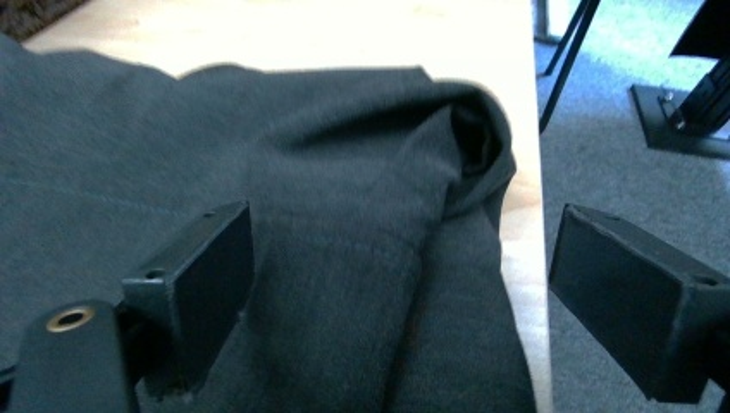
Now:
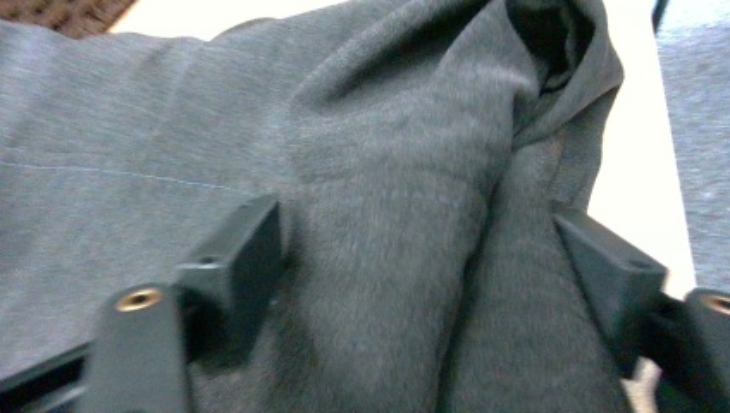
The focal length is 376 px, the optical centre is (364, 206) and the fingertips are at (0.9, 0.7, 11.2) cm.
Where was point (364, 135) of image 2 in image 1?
[329, 187]
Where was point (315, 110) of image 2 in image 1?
[279, 154]
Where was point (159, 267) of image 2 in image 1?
[102, 286]
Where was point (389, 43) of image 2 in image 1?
[357, 115]
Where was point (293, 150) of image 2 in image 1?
[252, 185]
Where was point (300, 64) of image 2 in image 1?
[266, 113]
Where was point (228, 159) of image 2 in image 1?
[185, 188]
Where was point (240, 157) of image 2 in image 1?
[197, 187]
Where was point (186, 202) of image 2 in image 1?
[138, 225]
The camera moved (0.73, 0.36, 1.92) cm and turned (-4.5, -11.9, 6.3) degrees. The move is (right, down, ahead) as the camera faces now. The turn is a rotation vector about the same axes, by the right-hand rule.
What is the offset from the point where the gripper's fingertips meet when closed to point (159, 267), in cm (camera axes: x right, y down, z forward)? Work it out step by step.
In image 1: (102, 286)
Lens distortion: small
Corrected for the turn = (102, 286) rotated by (4.5, 11.9, -6.3) degrees = (215, 270)
Shift in x = 215 - 159 = 56 px
Pixels from centre = 215 - 364 = -149 px
Depth = (focal length * move right - pixels from centre * move ahead) / shift = (376 * 0.73 - (-149) * 1.92) / 56 = (274.48 - (-286.08)) / 56 = 560.56 / 56 = 10.0 cm
Right of the camera = (x - centre x) * depth / focal length = (159 - 364) * 10.0 / 376 = -5.5 cm
Down from the camera = (y - centre y) * depth / focal length = (267 - 206) * 10.0 / 376 = 1.6 cm
Offset = (right, down, depth) - fingertips = (-5.5, 1.6, 10.0) - (0.9, 0.7, 11.2) = (-6.4, 0.9, -1.2) cm
Between the fingers? no
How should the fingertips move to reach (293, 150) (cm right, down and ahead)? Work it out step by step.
In image 1: (252, 185)
Lens distortion: small
Corrected for the turn = (252, 185) rotated by (4.5, 11.9, -6.3) degrees = (329, 164)
Shift in x = 329 - 293 = 36 px
Pixels from centre = 329 - 364 = -35 px
Depth = (focal length * move right - pixels from centre * move ahead) / shift = (376 * 0.73 - (-35) * 1.92) / 36 = (274.48 - (-67.2)) / 36 = 341.68 / 36 = 9.5 cm
Right of the camera = (x - centre x) * depth / focal length = (293 - 364) * 9.5 / 376 = -1.8 cm
Down from the camera = (y - centre y) * depth / focal length = (150 - 206) * 9.5 / 376 = -1.4 cm
Offset = (right, down, depth) - fingertips = (-1.8, -1.4, 9.5) - (0.9, 0.7, 11.2) = (-2.7, -2.1, -1.7) cm
Between the fingers? no
